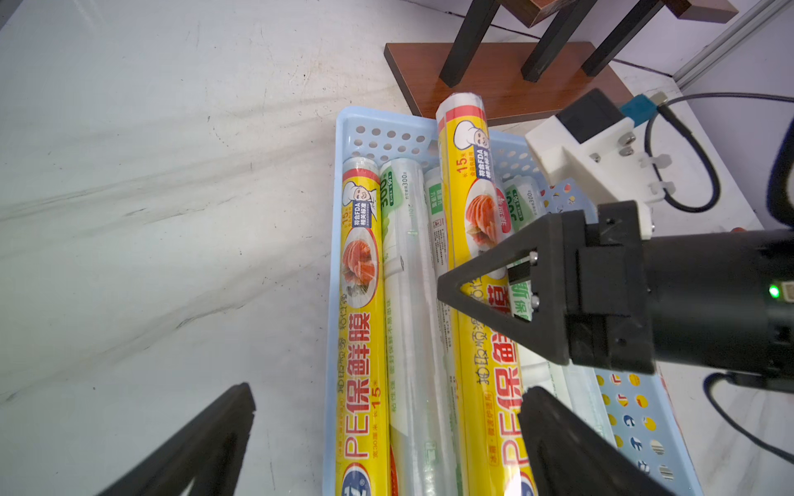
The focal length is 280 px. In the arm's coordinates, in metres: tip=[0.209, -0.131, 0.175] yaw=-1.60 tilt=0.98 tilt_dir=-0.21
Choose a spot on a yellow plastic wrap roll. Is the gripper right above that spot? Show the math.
Yellow plastic wrap roll: at (468, 172)
Spot straight below the gripper: (346, 402)
Gap right in the image ≈ 0.069 m
Gap up in the image ≈ 0.142 m
Image right, in the arm's axes = (cos(yaw), sin(yaw)) = (cos(-1.60), sin(-1.60)) = (-0.029, -1.000)
Image up, in the arm's axes = (-sin(yaw), cos(yaw)) = (1.000, -0.029)
Move = gap right · image right + gap up · image up = 0.069 · (-0.029, -1.000) + 0.142 · (1.000, -0.029) = (0.140, -0.073) m
Target = tip + move = (0.209, -0.131) + (0.140, -0.073) = (0.349, -0.204) m
Length of the move = √(0.140² + (-0.073)²) = 0.158 m
Lined up (within 0.02 m)? 0.158 ≥ 0.02, so no
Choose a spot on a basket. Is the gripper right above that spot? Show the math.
Basket: at (344, 128)
Spot straight below the gripper: (346, 402)
Gap right in the image ≈ -0.024 m
Gap up in the image ≈ 0.200 m
Image right, in the arm's axes = (cos(yaw), sin(yaw)) = (cos(-1.60), sin(-1.60)) = (-0.029, -1.000)
Image up, in the arm's axes = (-sin(yaw), cos(yaw)) = (1.000, -0.029)
Move = gap right · image right + gap up · image up = -0.024 · (-0.029, -1.000) + 0.200 · (1.000, -0.029) = (0.201, 0.018) m
Target = tip + move = (0.209, -0.131) + (0.201, 0.018) = (0.410, -0.113) m
Length of the move = √(0.201² + 0.018²) = 0.202 m
Lined up (within 0.02 m)? 0.202 ≥ 0.02, so no
